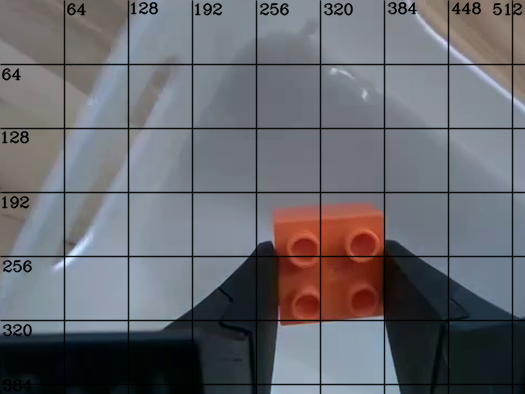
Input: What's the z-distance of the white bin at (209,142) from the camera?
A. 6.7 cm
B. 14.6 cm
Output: B
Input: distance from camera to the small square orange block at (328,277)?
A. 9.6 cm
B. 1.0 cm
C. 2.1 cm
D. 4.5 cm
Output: A
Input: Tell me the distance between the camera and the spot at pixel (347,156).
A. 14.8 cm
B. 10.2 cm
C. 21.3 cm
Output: A
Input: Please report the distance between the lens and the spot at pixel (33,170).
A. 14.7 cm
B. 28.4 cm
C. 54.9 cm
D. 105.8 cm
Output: A
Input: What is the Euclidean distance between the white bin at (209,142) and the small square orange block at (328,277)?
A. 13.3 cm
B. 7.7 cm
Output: B
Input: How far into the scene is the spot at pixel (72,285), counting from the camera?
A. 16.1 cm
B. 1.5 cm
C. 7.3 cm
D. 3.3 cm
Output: A
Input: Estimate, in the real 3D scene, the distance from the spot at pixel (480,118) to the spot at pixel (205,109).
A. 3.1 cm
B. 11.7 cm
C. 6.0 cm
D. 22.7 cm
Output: B
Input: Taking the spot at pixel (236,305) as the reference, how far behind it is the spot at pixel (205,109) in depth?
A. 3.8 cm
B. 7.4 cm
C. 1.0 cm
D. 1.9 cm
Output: B
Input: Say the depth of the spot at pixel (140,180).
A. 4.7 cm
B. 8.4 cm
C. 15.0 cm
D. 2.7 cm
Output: C
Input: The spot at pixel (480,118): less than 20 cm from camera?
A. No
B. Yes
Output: B
